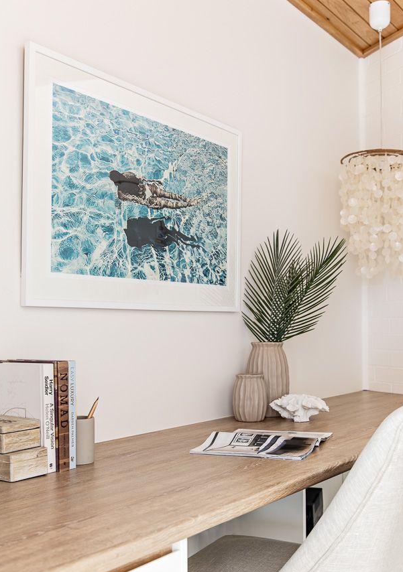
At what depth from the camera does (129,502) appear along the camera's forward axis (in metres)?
0.99

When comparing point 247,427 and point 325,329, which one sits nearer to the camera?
point 247,427

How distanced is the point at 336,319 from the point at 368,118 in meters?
1.07

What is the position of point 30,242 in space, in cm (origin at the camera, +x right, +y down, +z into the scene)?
(-43, -11, 139)

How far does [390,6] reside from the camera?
252cm

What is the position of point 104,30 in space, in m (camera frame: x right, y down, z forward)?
(-0.28, -0.75, 1.64)

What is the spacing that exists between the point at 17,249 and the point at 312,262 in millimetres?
1193

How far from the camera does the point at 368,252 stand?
2.41 metres

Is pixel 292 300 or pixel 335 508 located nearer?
pixel 335 508

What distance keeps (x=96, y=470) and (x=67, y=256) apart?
567mm

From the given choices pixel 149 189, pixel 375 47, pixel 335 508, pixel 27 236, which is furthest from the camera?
pixel 375 47

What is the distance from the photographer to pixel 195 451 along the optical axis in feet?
4.60

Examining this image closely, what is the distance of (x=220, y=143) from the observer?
1.99 meters

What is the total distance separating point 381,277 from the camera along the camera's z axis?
2731 mm

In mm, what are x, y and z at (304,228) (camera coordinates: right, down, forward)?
(458, -255, 2455)

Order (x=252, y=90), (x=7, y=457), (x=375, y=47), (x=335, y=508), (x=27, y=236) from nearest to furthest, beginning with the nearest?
(x=335, y=508)
(x=7, y=457)
(x=27, y=236)
(x=252, y=90)
(x=375, y=47)

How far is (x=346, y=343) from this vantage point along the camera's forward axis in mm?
2655

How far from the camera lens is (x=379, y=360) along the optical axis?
2724mm

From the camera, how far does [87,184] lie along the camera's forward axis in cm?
154

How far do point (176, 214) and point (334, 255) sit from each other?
0.64m

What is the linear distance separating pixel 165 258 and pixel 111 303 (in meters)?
0.26

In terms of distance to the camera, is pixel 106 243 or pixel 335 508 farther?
pixel 106 243

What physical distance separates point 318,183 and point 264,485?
176 centimetres
